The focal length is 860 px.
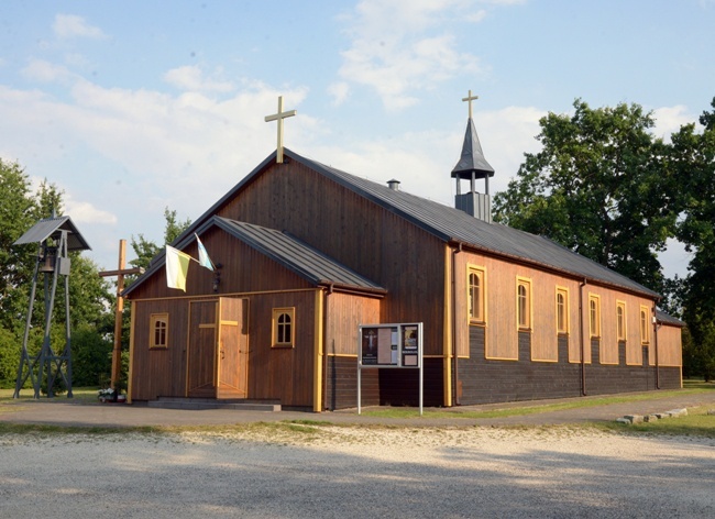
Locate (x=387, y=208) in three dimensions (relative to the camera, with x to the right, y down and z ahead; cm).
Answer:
(82, -139, 2334)

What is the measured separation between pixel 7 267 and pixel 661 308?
3698 cm

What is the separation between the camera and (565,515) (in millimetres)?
7578

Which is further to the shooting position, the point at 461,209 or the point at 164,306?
the point at 461,209

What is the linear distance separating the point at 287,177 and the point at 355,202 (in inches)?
112

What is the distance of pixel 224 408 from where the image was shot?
2141 centimetres

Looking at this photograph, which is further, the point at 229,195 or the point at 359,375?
the point at 229,195

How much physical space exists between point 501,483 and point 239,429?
680 cm

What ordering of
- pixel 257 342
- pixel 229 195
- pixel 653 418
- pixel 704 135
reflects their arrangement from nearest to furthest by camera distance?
pixel 653 418 → pixel 257 342 → pixel 229 195 → pixel 704 135

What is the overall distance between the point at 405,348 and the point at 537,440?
19.3 feet

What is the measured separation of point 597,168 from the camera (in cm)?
4875

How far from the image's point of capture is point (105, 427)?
49.6 ft

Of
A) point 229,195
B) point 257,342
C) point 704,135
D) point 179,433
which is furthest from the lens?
point 704,135

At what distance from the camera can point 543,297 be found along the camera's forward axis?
27.5 metres

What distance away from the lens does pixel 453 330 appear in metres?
22.1

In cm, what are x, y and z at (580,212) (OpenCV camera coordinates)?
(1229, -258, 4747)

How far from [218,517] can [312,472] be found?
287cm

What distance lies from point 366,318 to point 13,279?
33201 millimetres

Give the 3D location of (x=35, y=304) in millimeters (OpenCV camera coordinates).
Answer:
(-17975, 2489, 48062)

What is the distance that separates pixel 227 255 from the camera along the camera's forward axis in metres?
22.8

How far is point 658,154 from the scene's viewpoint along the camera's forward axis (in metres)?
47.3

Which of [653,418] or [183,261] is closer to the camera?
[653,418]

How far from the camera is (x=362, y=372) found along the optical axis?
22.3 m
